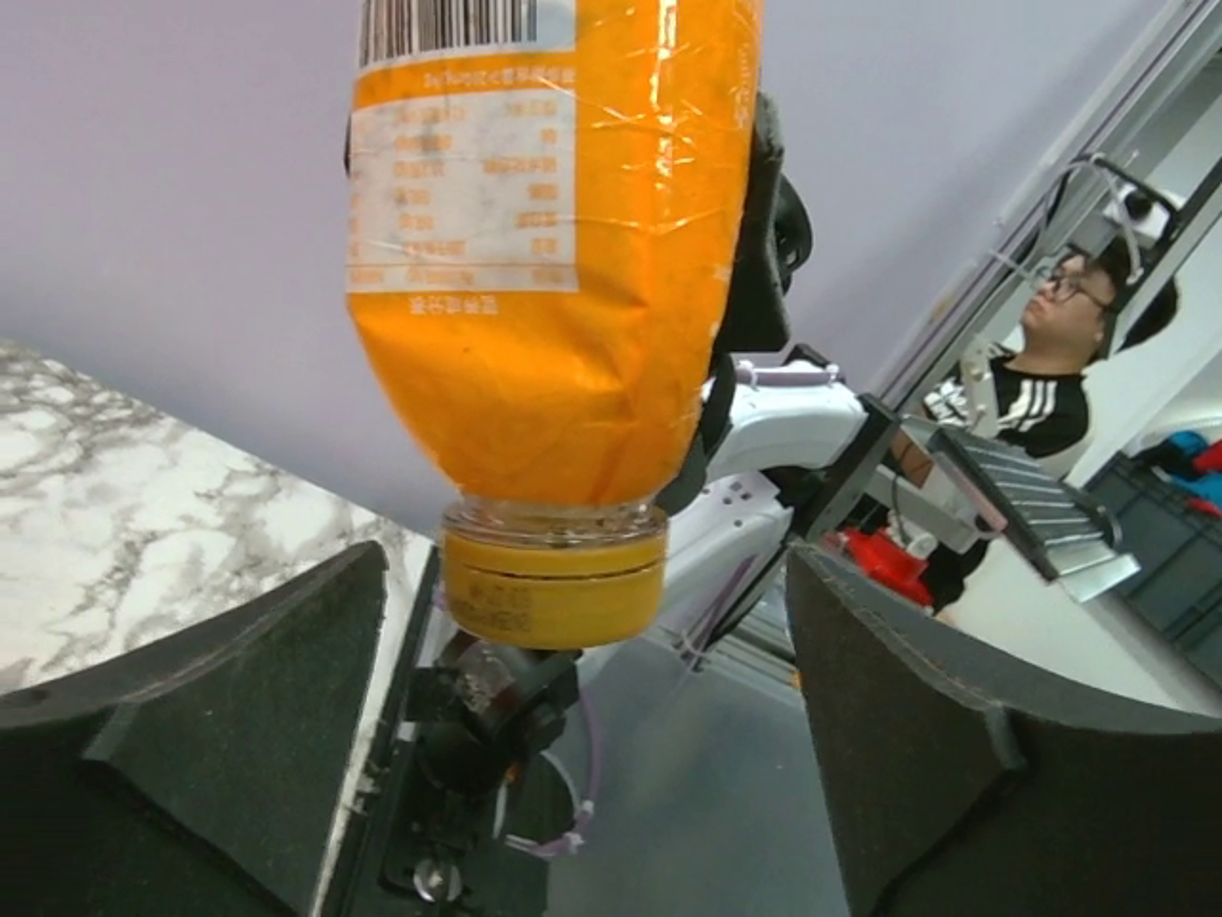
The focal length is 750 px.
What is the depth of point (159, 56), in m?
0.587
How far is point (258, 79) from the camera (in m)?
0.597
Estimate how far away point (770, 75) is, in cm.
61.0
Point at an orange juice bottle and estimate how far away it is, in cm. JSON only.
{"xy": [548, 148], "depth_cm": 10.0}
